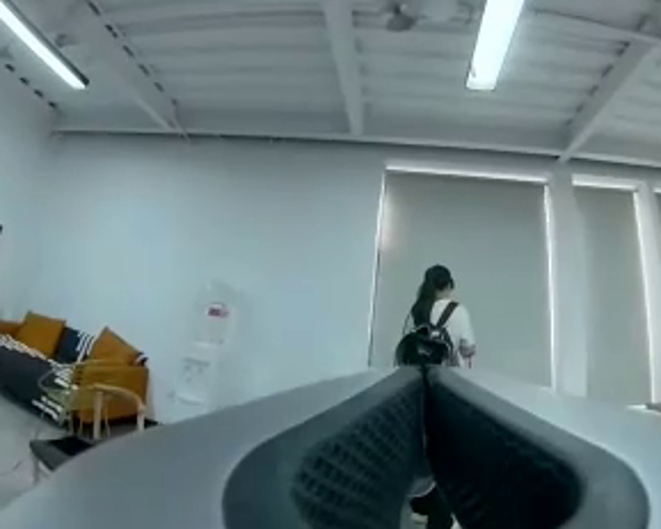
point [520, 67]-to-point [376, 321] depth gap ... 1.0 m
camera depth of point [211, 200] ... 3.6 m
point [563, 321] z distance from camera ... 2.7 m
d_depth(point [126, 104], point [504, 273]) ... 0.7 m
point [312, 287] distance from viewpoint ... 3.2 m
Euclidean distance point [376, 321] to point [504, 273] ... 1.3 m
